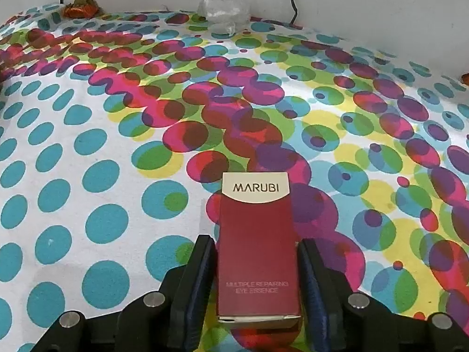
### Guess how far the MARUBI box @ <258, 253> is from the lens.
Estimated at 0.095 meters.

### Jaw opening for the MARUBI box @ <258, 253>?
Around 0.027 meters across.

